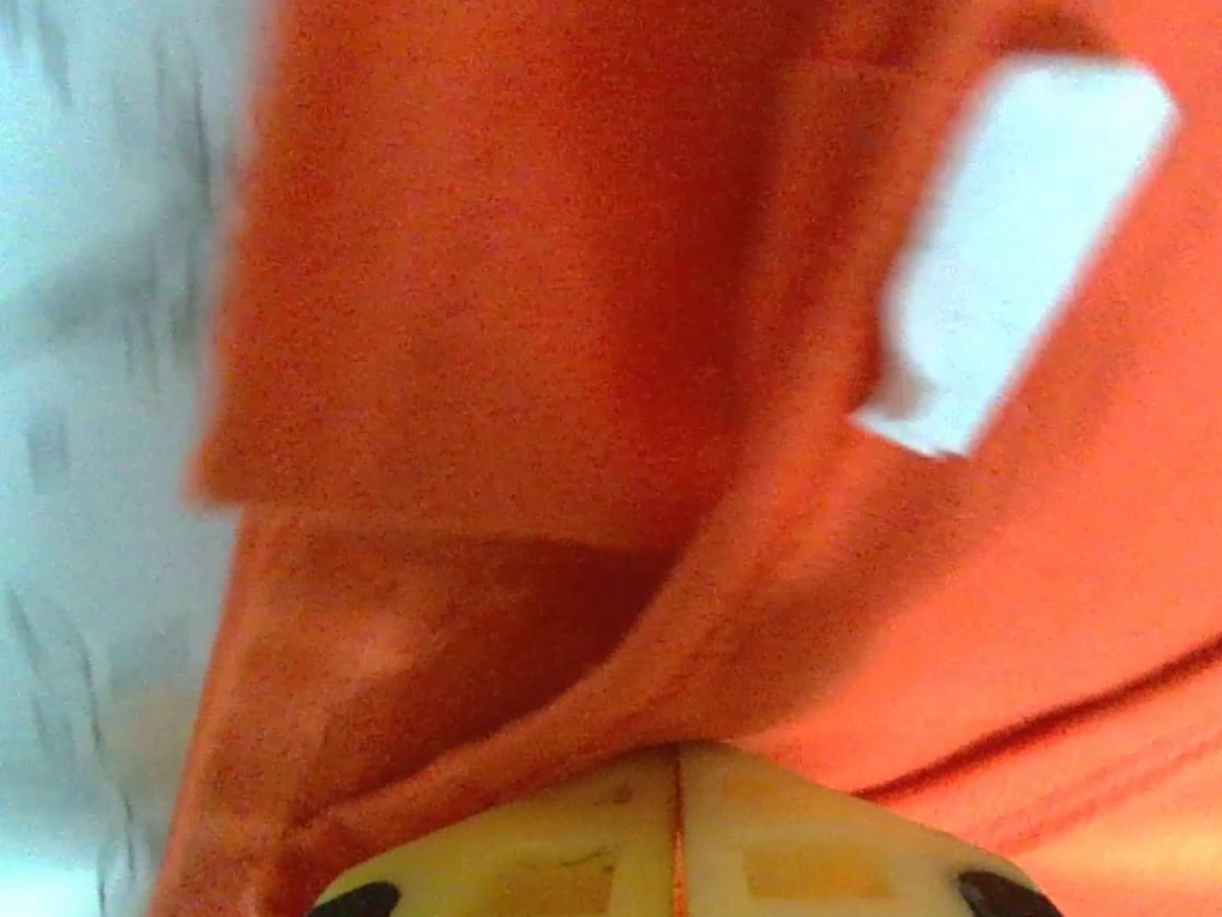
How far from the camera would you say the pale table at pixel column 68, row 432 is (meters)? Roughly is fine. 0.07 m
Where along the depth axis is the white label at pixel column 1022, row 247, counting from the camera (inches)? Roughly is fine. 3 in
